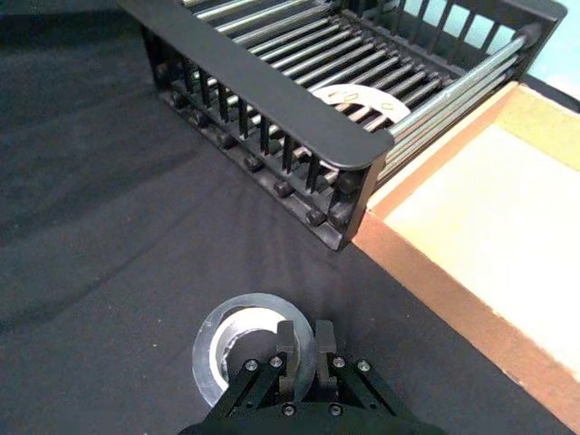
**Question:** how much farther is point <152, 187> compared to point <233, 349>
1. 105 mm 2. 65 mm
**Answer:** 2. 65 mm

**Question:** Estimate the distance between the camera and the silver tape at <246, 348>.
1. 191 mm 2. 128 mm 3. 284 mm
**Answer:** 1. 191 mm

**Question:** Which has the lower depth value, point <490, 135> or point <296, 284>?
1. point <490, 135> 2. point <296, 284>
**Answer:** 2. point <296, 284>

